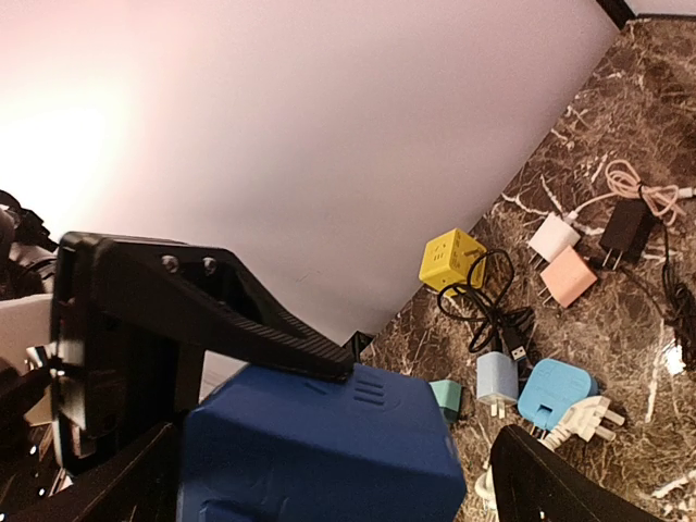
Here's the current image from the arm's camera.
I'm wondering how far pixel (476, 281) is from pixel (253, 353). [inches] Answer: 15.5in
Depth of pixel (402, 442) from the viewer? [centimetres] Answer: 7.4cm, roughly.
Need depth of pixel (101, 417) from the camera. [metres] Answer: I'd estimate 0.103m.
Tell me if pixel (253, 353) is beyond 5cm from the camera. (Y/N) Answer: Y.
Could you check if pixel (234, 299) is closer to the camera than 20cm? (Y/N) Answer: Y.
